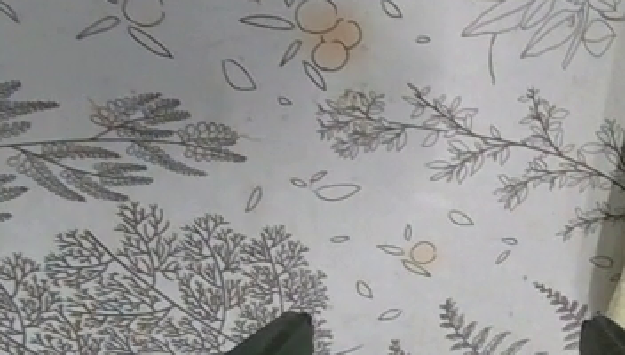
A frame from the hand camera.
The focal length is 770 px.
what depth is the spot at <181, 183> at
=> around 19.2 cm
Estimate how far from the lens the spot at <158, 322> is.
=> around 20.7 cm
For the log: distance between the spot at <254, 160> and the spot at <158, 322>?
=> around 5.1 cm
